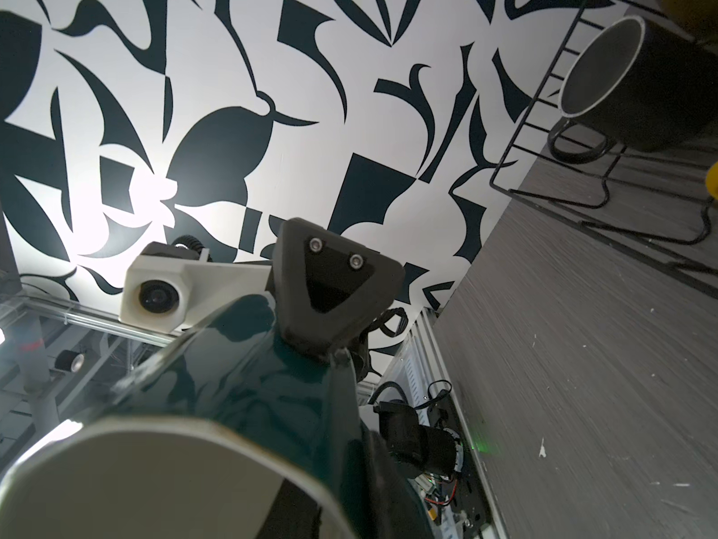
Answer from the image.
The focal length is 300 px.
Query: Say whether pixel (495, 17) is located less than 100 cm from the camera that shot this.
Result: Yes.
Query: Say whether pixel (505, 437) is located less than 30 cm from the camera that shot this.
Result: No.
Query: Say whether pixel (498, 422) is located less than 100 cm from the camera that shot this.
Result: Yes.
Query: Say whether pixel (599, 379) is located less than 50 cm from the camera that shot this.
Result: Yes.
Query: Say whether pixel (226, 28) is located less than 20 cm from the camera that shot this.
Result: No.
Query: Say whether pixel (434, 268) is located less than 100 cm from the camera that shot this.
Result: Yes.
